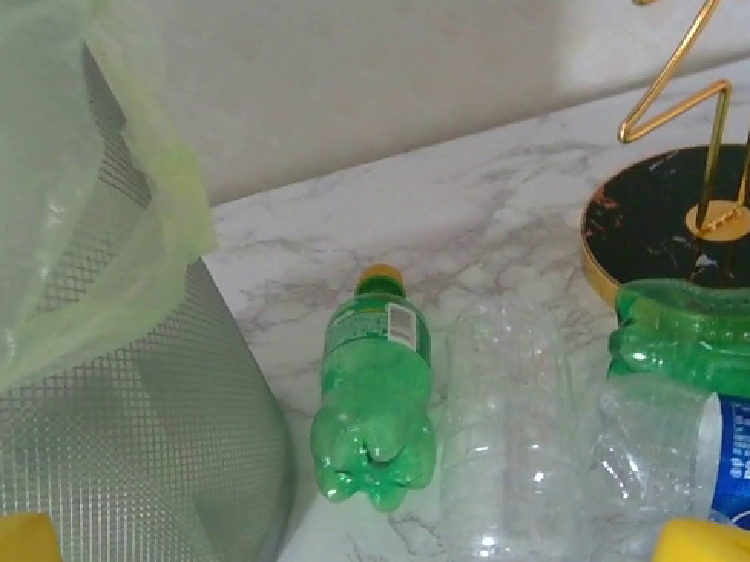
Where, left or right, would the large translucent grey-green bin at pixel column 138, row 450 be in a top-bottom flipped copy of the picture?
Left.
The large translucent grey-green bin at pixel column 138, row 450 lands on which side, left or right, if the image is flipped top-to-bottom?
Left.
